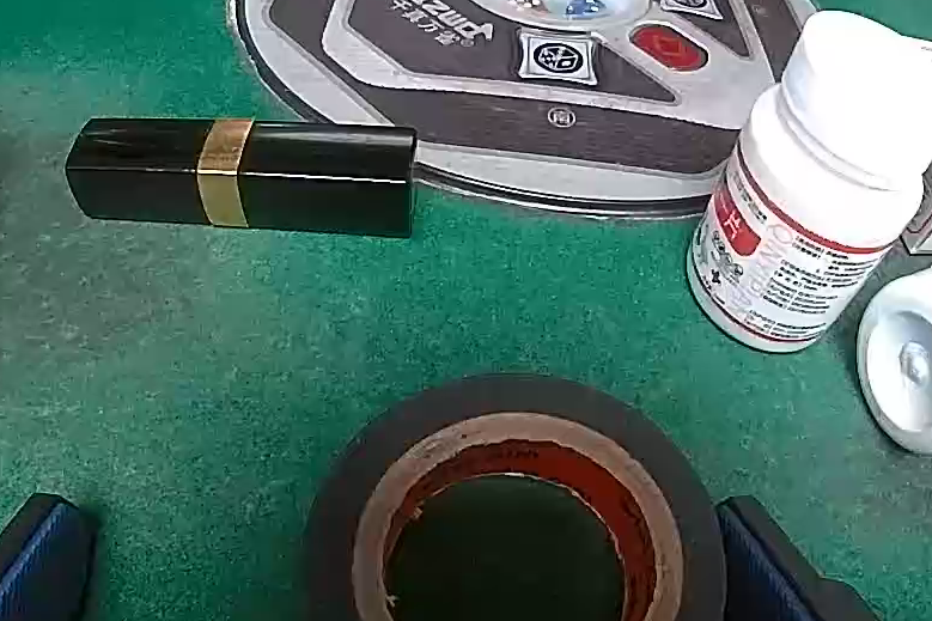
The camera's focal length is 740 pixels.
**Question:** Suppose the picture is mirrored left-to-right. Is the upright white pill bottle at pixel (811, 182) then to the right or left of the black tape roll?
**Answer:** left

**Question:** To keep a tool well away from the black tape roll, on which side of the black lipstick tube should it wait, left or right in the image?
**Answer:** left

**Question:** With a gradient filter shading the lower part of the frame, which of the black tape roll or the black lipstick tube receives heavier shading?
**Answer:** the black tape roll

